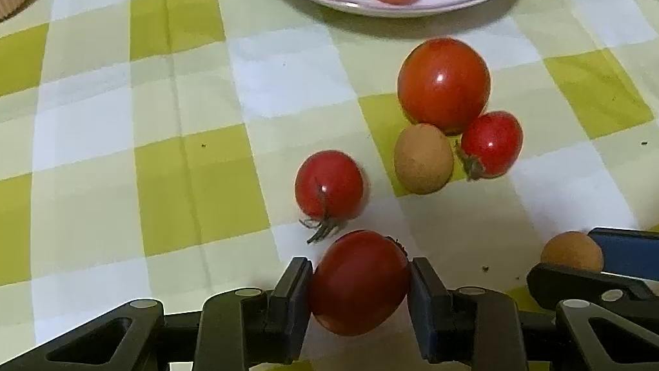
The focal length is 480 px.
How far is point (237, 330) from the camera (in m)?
0.09
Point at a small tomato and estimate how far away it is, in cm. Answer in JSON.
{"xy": [491, 144], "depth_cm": 20.9}
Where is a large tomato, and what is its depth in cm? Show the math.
Position in the image: (442, 84)
Opposite edges: (401, 69), (487, 100)
Apparent size = √((487 − 401)² + (100 − 69)²) = 91 px
Actual size ≈ 4.3 cm
Depth = focal length × actual size ÷ apparent size = 480 × 4.3 ÷ 91 = 22.7 cm
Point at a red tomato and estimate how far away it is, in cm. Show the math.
Position in the image: (358, 282)
Opposite edges: (328, 330), (390, 237)
Apparent size = √((390 − 328)² + (330 − 237)²) = 112 px
Actual size ≈ 3.5 cm
Depth = focal length × actual size ÷ apparent size = 480 × 3.5 ÷ 112 = 15.0 cm
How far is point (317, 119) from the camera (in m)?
0.23
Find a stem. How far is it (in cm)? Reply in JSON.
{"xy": [322, 223], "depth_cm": 19.5}
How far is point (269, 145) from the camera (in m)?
0.22
